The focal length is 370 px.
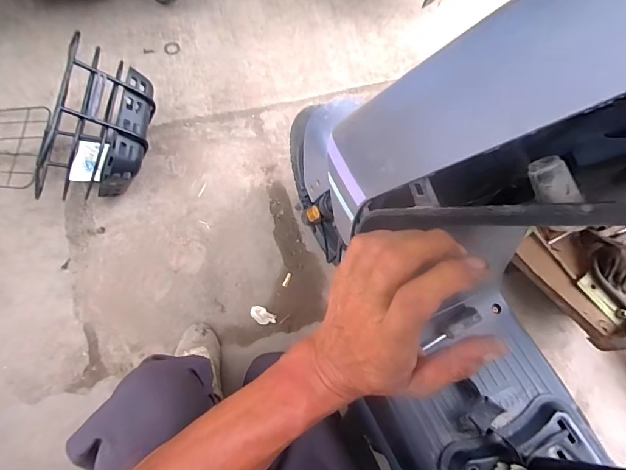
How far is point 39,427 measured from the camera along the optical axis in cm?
75.8

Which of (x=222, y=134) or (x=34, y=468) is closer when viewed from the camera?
(x=34, y=468)

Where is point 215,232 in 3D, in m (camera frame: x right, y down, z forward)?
(-0.260, -0.008, 0.948)

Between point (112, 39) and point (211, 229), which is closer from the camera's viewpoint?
point (211, 229)

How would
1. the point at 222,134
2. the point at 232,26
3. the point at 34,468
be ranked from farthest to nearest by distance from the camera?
1. the point at 232,26
2. the point at 222,134
3. the point at 34,468

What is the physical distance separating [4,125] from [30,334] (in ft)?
1.992

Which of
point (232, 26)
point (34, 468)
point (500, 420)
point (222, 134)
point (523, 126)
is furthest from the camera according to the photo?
point (232, 26)

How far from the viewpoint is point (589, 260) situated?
89.5 centimetres

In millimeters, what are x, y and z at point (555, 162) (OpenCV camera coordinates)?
(127, -39, 209)

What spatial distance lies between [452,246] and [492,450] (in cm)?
43.0

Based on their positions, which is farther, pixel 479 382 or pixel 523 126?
pixel 479 382

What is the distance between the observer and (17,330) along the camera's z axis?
2.646ft

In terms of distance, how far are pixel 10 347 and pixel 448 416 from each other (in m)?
0.925

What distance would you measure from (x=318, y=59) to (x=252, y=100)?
24.7cm

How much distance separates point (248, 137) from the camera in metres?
1.059

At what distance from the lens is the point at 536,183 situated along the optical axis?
0.214 meters

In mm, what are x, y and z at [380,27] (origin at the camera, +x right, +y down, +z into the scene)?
(208, -661, 1199)

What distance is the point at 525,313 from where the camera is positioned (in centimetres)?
99.8

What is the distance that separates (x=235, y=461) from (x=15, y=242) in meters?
0.936

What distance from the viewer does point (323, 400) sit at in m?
0.289

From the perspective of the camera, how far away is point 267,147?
104.9cm

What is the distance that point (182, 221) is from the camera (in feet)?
3.133

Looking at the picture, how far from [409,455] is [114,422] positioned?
40.4 cm
